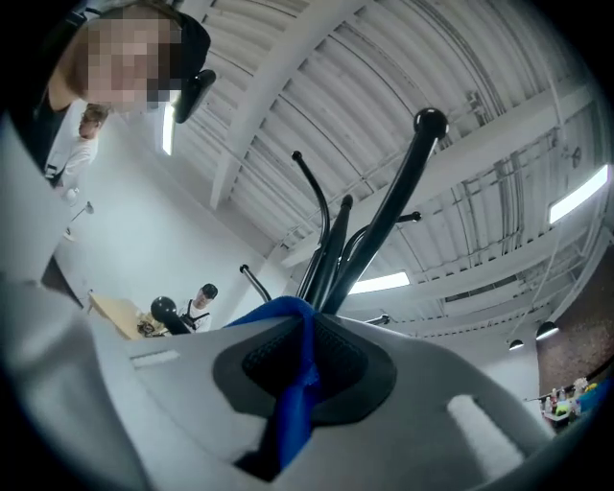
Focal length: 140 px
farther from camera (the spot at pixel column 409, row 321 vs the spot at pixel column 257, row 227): the spot at pixel column 409, row 321
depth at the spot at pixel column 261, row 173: 1.8 meters
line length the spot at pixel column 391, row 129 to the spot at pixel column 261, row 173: 1.6 meters
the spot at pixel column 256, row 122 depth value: 1.2 meters
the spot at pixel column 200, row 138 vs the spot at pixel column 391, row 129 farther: the spot at pixel column 200, row 138
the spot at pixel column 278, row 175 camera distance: 1.8 meters
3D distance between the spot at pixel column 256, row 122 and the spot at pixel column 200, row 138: 1.2 meters
